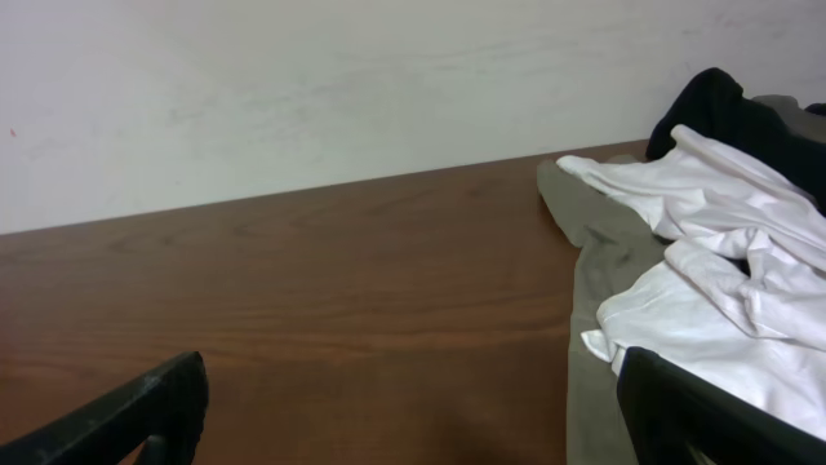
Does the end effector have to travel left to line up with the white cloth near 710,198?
No
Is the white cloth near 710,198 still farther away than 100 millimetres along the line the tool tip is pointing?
Yes
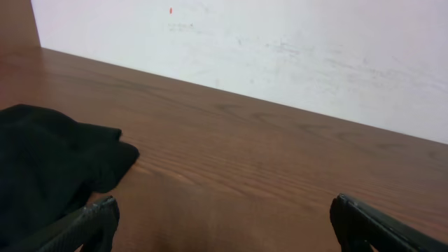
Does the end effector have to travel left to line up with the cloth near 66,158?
Yes
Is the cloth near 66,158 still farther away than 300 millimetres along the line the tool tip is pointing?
No
